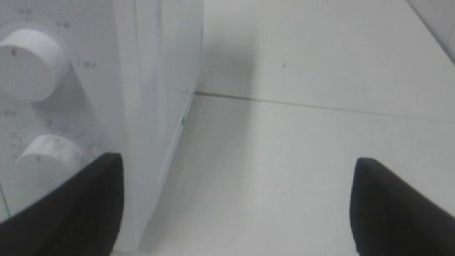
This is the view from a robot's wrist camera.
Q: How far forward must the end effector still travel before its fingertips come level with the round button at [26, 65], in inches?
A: Estimated 4.0 inches.
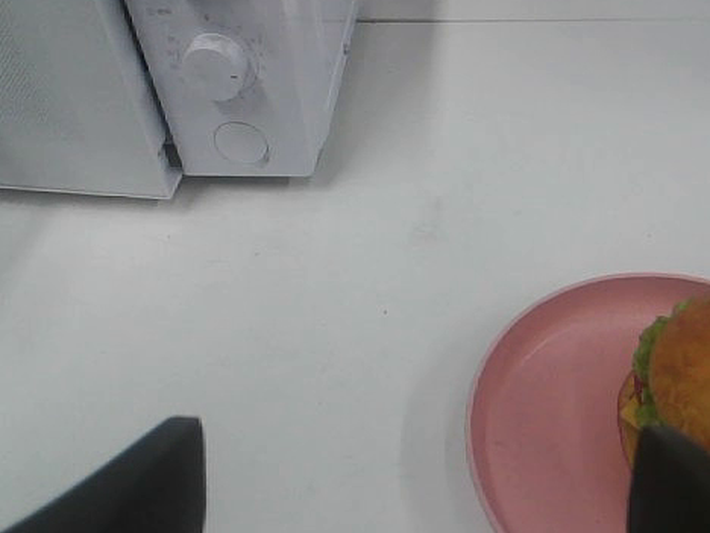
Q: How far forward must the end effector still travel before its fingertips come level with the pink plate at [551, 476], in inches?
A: Estimated 8.6 inches.
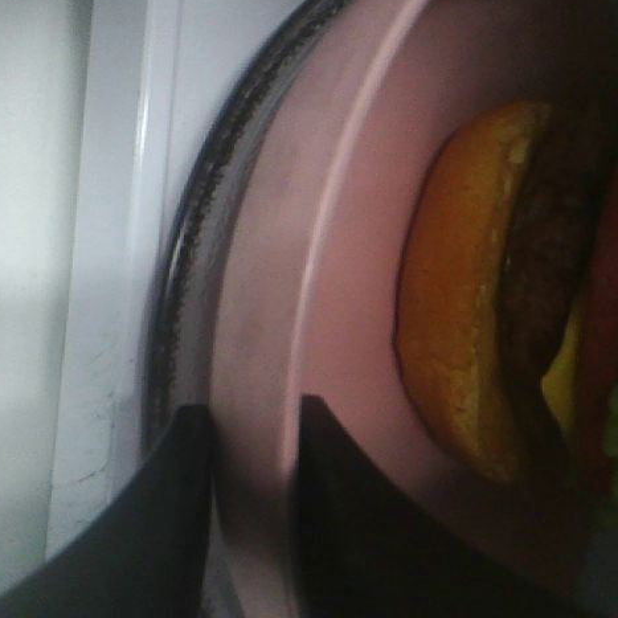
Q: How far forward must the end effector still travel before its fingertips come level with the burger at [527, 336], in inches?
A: Estimated 1.5 inches.
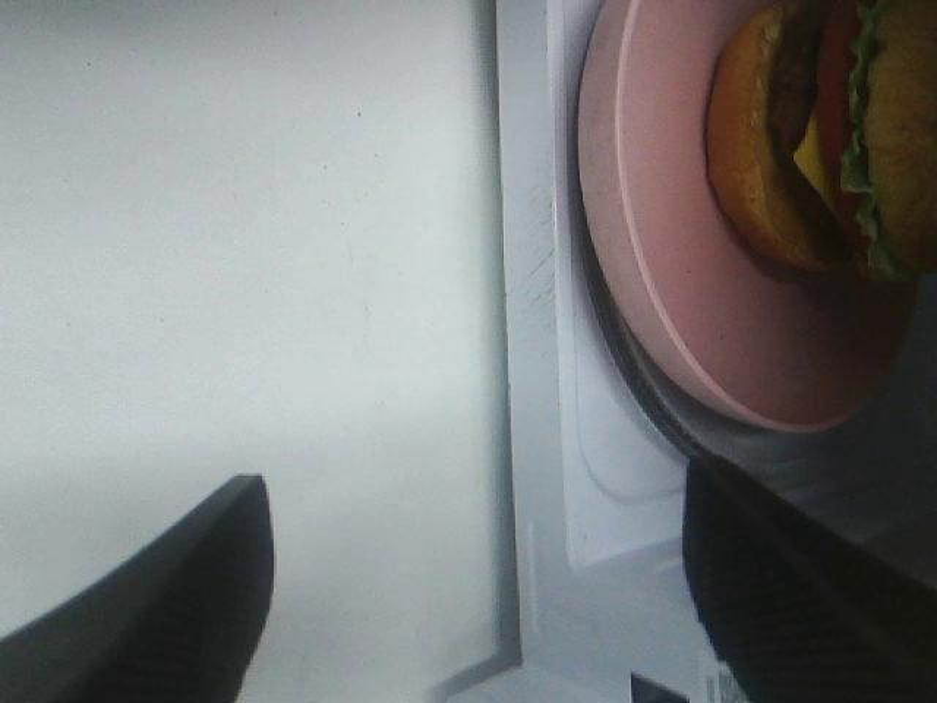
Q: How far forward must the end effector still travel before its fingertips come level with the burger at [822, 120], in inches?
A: Estimated 6.0 inches.
